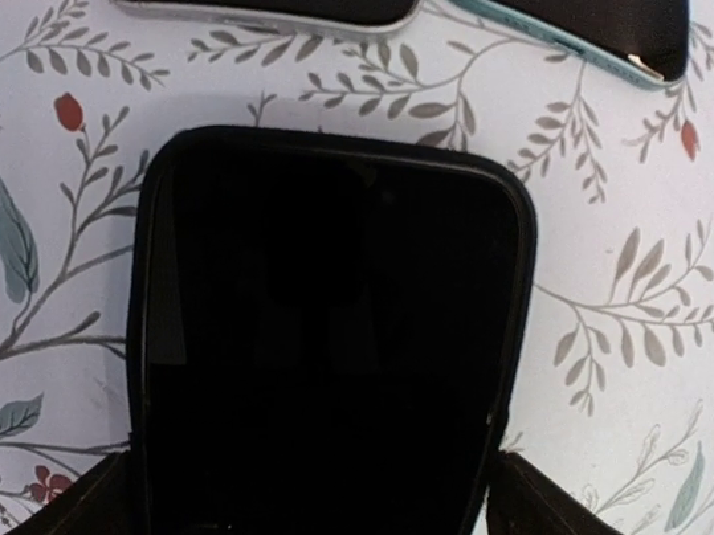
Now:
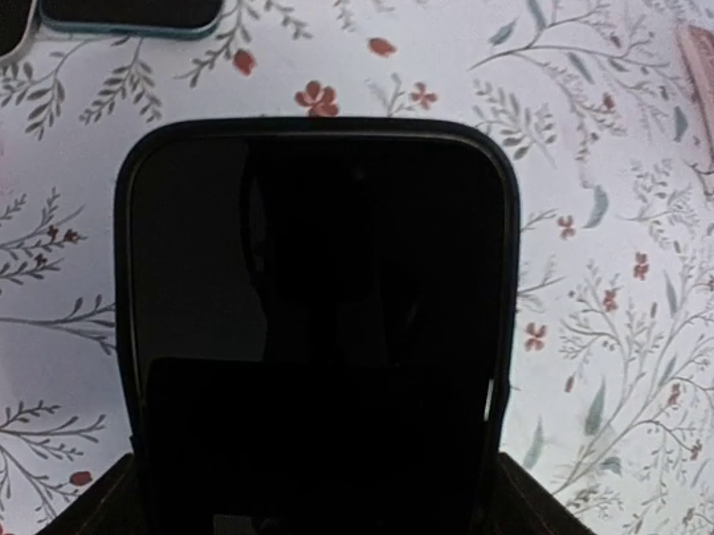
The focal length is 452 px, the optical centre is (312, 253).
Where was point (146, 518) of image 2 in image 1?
on the gripper
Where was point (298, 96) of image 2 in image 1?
out of view
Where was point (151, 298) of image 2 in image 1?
moved
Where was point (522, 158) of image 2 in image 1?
out of view
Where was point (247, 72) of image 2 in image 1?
[691, 156]
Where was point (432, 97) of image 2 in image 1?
out of view
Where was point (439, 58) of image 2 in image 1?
out of view
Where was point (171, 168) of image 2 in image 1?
moved
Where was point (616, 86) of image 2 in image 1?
out of view
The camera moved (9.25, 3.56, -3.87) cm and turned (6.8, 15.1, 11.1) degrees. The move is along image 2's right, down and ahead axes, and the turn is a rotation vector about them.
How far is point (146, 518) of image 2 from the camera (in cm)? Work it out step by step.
Match in image 1: it moves with the camera, so can't triangulate
Estimated depth ≈ 8.4 cm
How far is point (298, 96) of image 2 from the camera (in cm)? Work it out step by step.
Match in image 1: out of view, so can't triangulate
Estimated depth ≈ 15.9 cm
